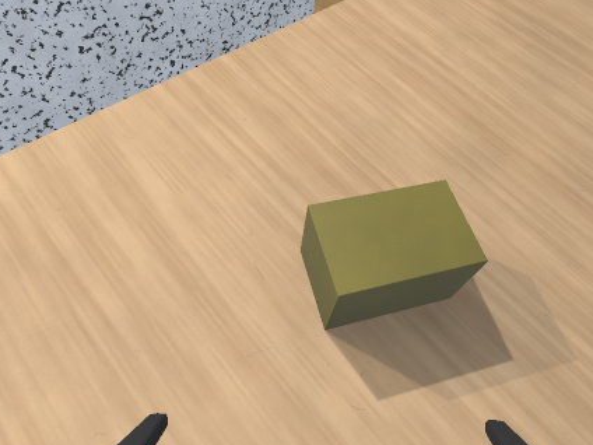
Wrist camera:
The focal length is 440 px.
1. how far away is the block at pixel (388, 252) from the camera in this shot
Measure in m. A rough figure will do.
Approximately 0.18 m.
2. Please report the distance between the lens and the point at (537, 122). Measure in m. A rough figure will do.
Looks like 0.29 m.
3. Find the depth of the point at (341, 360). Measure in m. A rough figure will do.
Close to 0.20 m.
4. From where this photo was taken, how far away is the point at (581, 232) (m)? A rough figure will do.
0.25 m from the camera.
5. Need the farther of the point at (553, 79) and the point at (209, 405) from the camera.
The point at (553, 79) is the more distant one.
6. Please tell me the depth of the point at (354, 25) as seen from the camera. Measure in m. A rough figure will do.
Somewhere near 0.33 m.
